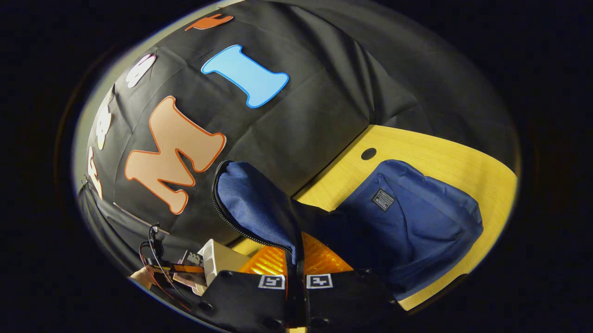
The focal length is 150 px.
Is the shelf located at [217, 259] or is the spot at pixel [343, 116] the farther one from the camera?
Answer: the spot at pixel [343, 116]
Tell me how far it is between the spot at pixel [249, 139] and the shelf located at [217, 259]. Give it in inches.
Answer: 16.4 inches
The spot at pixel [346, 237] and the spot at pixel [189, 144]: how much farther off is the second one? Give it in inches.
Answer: 4.9 inches
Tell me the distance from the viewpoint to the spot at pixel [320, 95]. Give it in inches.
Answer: 16.7 inches
